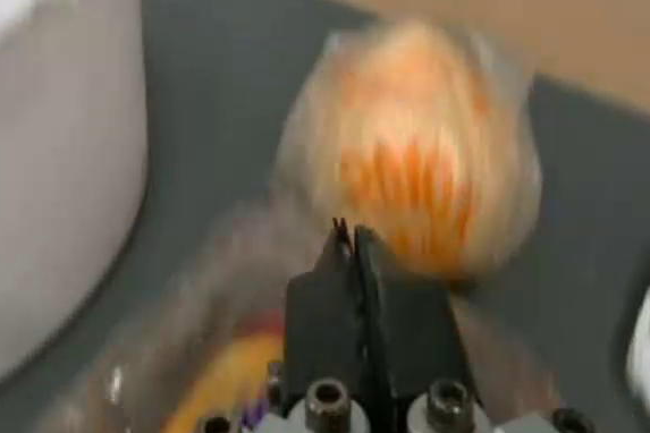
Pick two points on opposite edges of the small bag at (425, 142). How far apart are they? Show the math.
Actual size: about 8.5 cm
Edge pixels: (307, 80), (539, 201)
Size in the image = sqrt((539 - 307)^2 + (201 - 80)^2) = 262 px
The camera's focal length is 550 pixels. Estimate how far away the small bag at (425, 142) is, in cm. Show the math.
Depth = focal length * actual size / size in the image = 550 * 8.5 / 262 = 17.8 cm
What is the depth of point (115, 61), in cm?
18.2
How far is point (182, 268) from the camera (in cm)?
21.1
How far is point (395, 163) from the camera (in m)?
0.167
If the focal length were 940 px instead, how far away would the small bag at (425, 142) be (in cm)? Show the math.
Depth = focal length * actual size / size in the image = 940 * 8.5 / 262 = 30.5 cm
